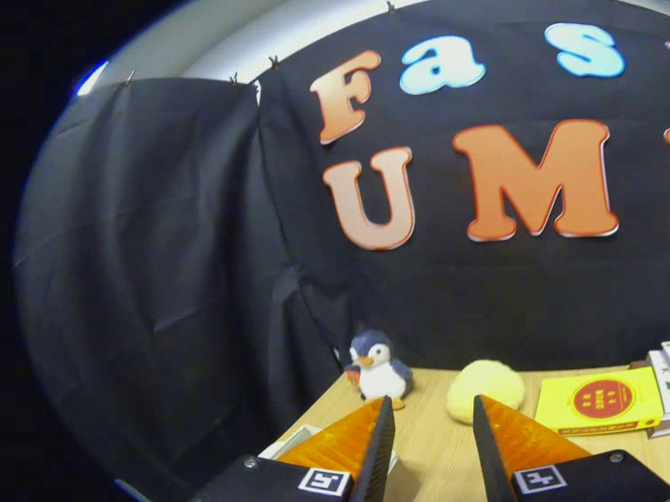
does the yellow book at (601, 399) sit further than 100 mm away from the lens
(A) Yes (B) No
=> A
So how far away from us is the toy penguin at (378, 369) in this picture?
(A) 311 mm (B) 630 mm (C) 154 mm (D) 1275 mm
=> B
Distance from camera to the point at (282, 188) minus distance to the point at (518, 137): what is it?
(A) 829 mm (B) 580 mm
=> B
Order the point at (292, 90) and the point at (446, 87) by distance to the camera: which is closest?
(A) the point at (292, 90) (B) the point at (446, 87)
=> B
